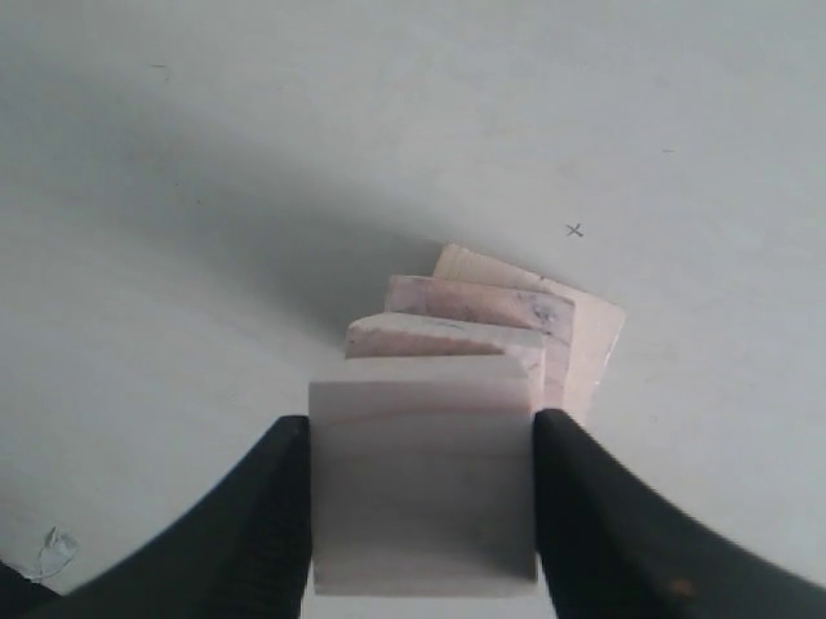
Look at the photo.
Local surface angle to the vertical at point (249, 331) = 90 deg
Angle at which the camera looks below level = 80 deg
